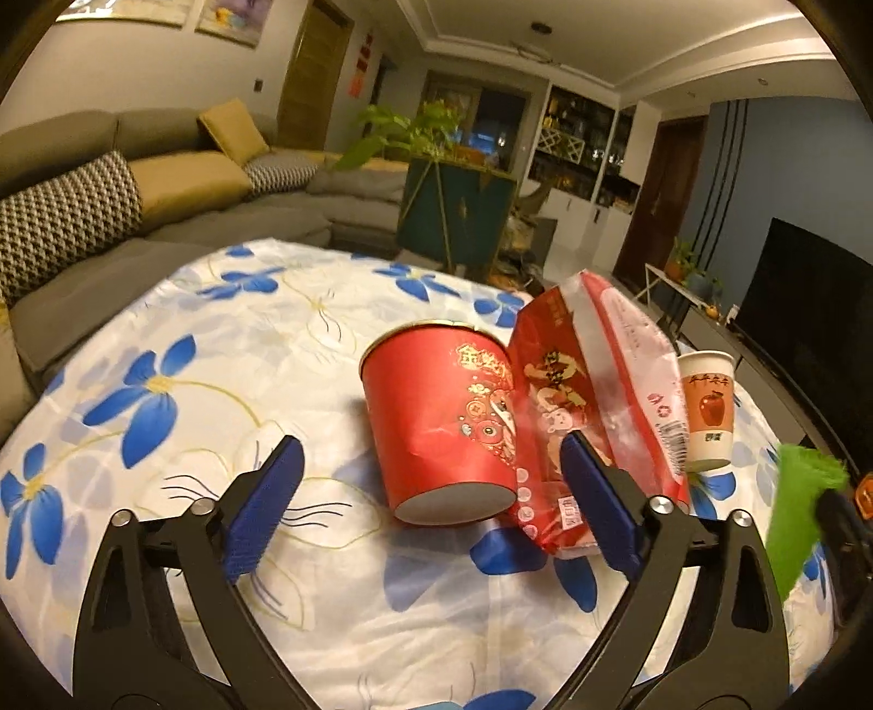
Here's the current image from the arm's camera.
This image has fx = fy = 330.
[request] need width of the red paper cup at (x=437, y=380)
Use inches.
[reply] I'd say 2.3 in.
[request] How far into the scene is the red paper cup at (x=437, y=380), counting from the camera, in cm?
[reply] Approximately 13.7 cm.
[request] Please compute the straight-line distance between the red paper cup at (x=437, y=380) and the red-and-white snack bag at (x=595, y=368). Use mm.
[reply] ~89 mm
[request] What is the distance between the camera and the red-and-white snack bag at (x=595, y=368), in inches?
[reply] About 6.4 in.
